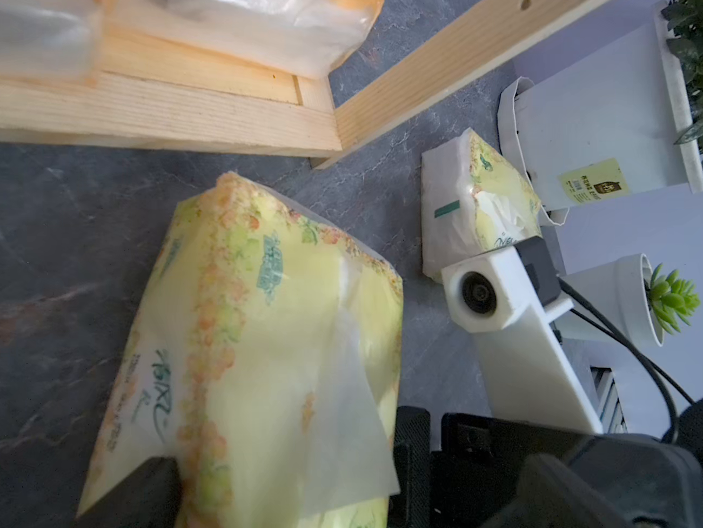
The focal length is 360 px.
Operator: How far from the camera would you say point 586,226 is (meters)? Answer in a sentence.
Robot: In this image, the depth of point 586,226 is roughly 0.519 meters.
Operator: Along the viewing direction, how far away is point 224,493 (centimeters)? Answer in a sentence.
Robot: In camera coordinates, point 224,493 has a depth of 8.2 centimeters.
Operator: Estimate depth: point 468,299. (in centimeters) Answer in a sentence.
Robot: The camera is separated from point 468,299 by 16.4 centimeters.
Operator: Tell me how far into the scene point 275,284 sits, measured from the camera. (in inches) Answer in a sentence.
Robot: The z-distance from the camera to point 275,284 is 4.1 inches.
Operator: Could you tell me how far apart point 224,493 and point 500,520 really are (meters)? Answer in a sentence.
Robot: The real-world distance between point 224,493 and point 500,520 is approximately 0.067 meters.
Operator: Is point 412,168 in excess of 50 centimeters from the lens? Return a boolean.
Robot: false
